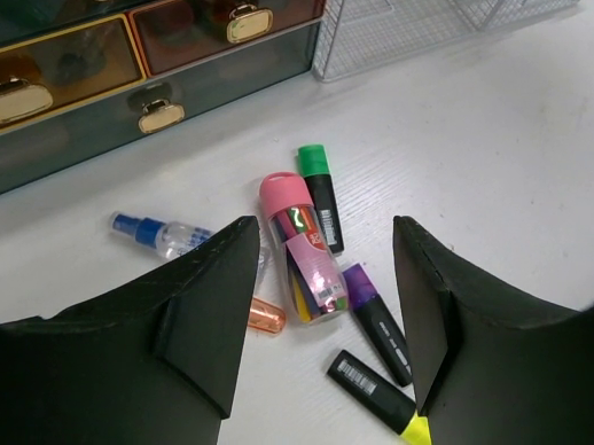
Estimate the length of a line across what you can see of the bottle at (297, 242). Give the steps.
Physical size ≈ 12.7 cm
Edges: (270, 175), (327, 316)
Size in pixels = sqrt((327 - 270)^2 + (316 - 175)^2) = 152 px
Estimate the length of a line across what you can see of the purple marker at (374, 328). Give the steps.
Physical size ≈ 2.6 cm
Edges: (365, 334), (392, 318)
Size in pixels = sqrt((392 - 365)^2 + (334 - 318)^2) = 31 px
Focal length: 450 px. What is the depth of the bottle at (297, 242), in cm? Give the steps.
Depth = focal length * physical size / size in pixels = 450 * 12.7 / 152 = 37.6 cm
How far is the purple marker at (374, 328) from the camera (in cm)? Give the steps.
Depth = focal length * physical size / size in pixels = 450 * 2.6 / 31 = 37.7 cm
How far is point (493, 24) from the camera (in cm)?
56.5
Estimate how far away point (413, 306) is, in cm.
10.9
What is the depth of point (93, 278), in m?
0.359
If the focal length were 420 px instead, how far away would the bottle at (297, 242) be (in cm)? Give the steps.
Depth = focal length * physical size / size in pixels = 420 * 12.7 / 152 = 35.1 cm
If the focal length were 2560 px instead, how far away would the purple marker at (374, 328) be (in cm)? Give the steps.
Depth = focal length * physical size / size in pixels = 2560 * 2.6 / 31 = 214.7 cm
